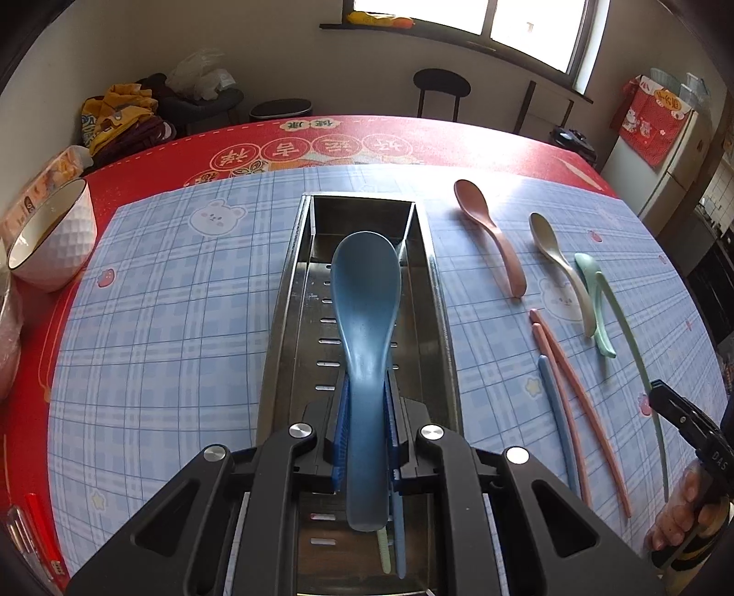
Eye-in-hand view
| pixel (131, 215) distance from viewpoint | 24.9 cm |
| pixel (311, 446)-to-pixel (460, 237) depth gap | 18.1 cm |
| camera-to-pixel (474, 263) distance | 23.9 cm |
